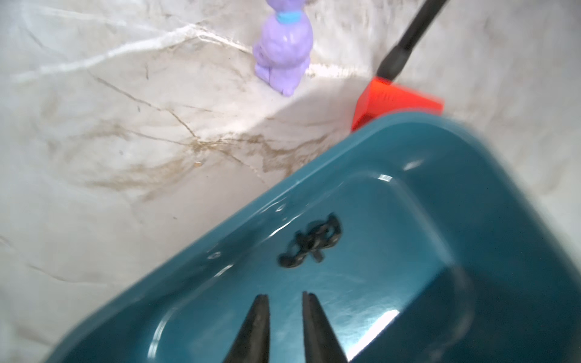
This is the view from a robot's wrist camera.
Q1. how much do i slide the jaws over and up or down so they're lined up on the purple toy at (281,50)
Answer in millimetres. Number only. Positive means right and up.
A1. -3, 102

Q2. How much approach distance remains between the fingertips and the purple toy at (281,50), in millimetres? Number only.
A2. 84

